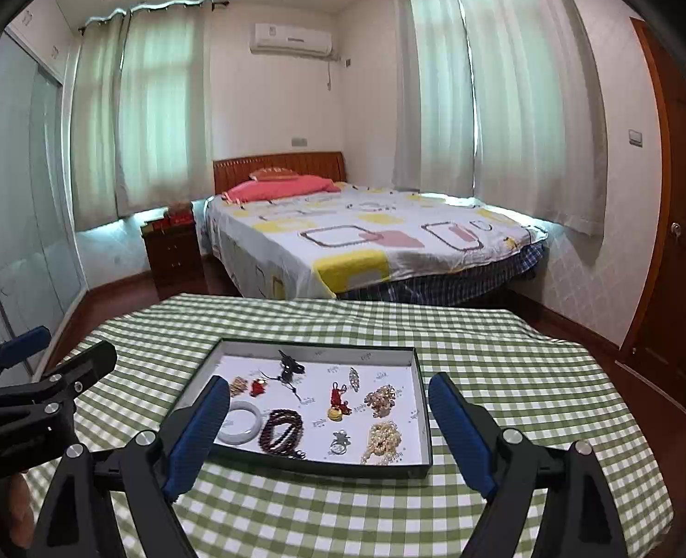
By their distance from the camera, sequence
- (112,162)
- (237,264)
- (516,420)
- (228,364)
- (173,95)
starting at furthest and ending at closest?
(173,95)
(112,162)
(237,264)
(228,364)
(516,420)

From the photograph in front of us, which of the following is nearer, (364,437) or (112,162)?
(364,437)

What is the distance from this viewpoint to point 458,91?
1475 millimetres

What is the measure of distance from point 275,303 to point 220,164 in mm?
2178

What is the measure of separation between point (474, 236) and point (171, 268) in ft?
7.029

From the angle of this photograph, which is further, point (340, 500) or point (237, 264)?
point (237, 264)

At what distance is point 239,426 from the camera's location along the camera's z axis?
0.319m

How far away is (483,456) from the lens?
0.218 ft

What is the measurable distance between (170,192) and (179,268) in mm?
694

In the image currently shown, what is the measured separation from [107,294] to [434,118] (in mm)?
3073

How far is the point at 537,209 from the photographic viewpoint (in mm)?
1288

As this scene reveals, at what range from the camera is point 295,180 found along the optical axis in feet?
7.524

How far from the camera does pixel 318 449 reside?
0.292 metres

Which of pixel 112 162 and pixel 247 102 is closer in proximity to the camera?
pixel 112 162

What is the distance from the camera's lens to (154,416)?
0.315 meters

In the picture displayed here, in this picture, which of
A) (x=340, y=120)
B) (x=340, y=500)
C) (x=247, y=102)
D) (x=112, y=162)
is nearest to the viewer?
(x=340, y=500)

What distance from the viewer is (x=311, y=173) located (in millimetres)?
2782

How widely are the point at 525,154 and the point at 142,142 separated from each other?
2.782m

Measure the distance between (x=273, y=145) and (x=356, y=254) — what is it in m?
2.310

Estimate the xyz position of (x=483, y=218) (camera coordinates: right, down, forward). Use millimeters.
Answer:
(747, -331, 1356)

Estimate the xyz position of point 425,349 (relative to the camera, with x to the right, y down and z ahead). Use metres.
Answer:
(0.145, 0.120, 0.471)

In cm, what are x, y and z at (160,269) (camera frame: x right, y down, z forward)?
(-146.1, -10.8, 194.7)

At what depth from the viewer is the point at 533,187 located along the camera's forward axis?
1.271m
